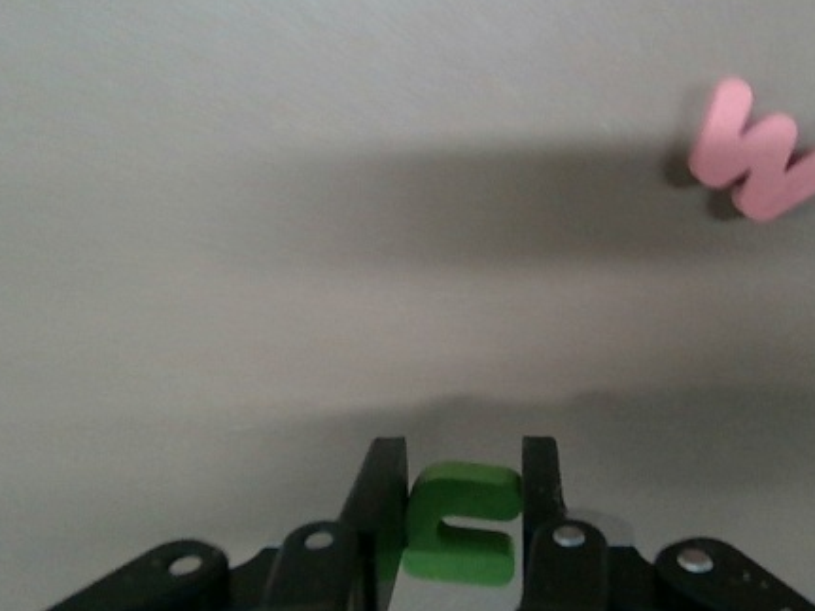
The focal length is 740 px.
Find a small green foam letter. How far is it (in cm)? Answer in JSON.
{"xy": [460, 521], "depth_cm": 15.5}
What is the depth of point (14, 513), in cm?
20.4
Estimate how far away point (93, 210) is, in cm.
18.6
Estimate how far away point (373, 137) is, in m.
0.182
